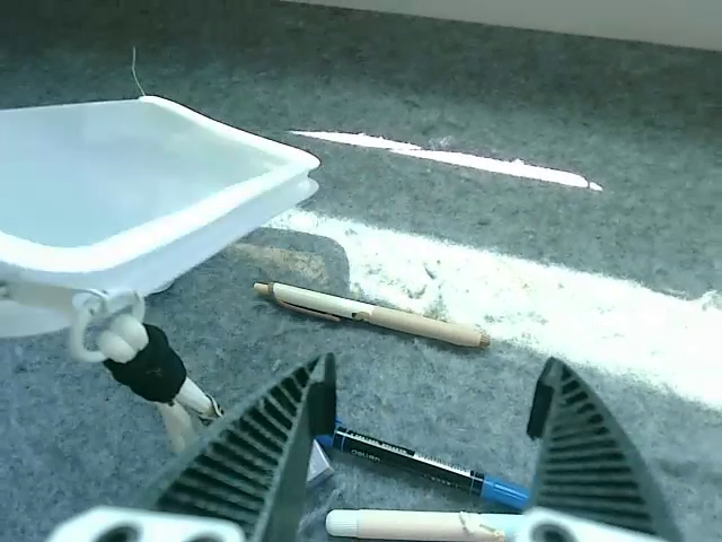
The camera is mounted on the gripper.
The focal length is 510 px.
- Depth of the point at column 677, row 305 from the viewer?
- It's roughly 28.8 cm from the lens.
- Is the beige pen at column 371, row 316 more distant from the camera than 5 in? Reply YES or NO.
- YES
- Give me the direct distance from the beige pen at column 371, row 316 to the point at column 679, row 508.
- Looks like 17.5 cm.
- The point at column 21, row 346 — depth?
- That's 31.5 cm.
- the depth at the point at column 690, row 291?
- Looks like 29.1 cm.
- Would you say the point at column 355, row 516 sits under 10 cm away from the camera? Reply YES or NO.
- NO
